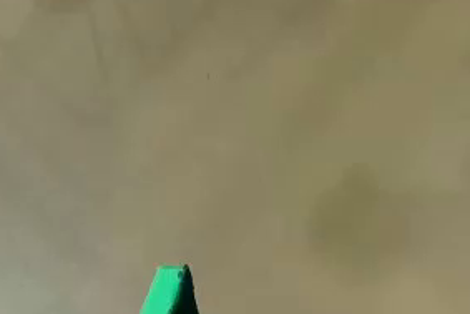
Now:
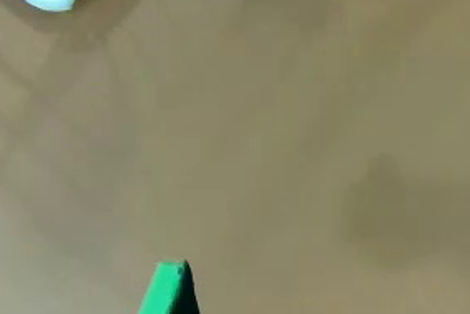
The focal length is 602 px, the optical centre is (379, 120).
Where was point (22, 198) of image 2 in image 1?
out of view
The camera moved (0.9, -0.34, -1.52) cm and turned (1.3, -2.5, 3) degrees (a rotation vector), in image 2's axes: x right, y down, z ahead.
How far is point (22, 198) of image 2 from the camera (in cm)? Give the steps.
Same point in image 1: out of view, so can't triangulate
Depth by eye ≈ 30.0 cm
